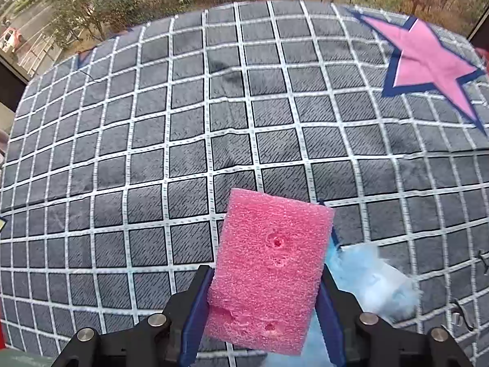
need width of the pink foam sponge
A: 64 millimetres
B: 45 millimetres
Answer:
B
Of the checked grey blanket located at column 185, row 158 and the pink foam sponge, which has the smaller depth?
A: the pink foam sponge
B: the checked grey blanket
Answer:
A
